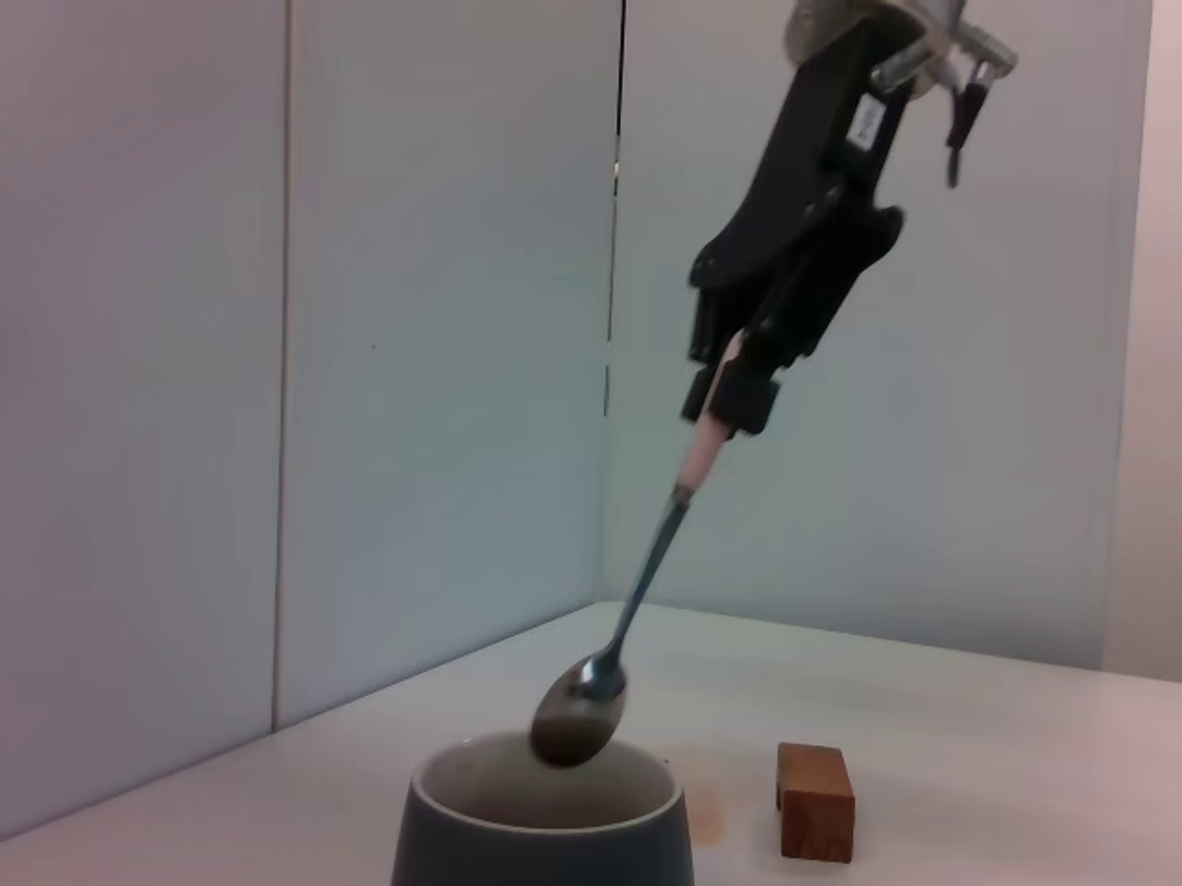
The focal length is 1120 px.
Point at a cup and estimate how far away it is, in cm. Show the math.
Location: (621, 838)
Edges: (405, 810), (684, 810)
Span in the image = 684 - 405 = 279 px
Real span ~ 7.6 cm
Depth = focal length * real span / span in the image = 1120 * 7.6 / 279 = 30.5 cm
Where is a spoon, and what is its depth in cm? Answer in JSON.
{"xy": [573, 742], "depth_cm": 35.4}
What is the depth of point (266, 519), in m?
0.596
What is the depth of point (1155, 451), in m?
1.585
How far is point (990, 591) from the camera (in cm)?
85.9
